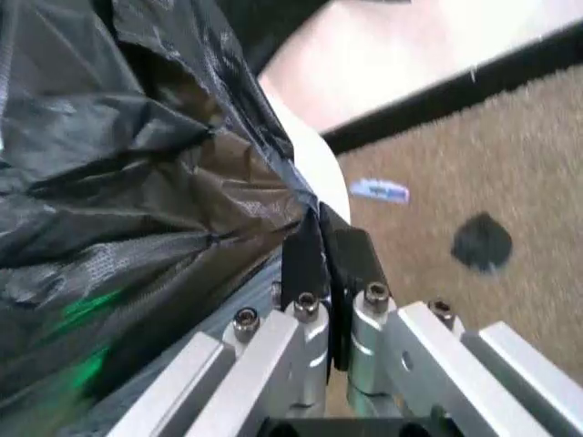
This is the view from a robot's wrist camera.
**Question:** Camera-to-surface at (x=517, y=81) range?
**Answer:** 17.0 in.

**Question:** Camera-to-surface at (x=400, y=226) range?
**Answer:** 18.2 in.

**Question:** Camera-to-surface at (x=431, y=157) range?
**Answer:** 18.8 in.

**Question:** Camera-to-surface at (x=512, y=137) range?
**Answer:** 16.4 in.

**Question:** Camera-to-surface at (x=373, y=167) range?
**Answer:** 21.2 in.

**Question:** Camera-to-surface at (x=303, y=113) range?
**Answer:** 21.8 in.

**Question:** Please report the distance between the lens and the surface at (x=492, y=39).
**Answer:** 16.0 in.

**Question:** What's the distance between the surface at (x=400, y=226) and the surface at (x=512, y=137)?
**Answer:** 7.1 in.

